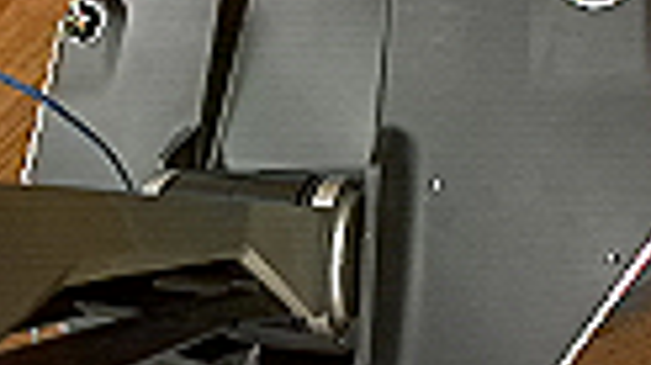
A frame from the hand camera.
the point at (468, 55) depth (from camera) (inches) ... 17
point-to-point distance the point at (468, 55)–the point at (367, 208) (inches) ... 7
Distance (the point at (346, 13), the point at (468, 34)) (inches) ... 6
distance between the point at (595, 298) and the point at (531, 193) (inches) ... 4
camera-to-point at (531, 193) distance (inches) ... 15
depth reading for the point at (468, 34) (inches) ... 17
the point at (346, 13) z distance from camera (inches) ... 20
